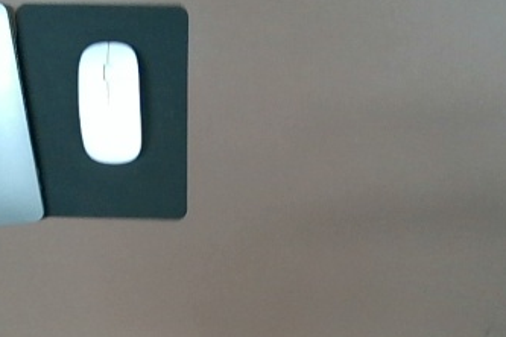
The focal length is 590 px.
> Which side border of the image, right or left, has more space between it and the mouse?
right
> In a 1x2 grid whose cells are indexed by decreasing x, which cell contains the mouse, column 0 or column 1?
column 1
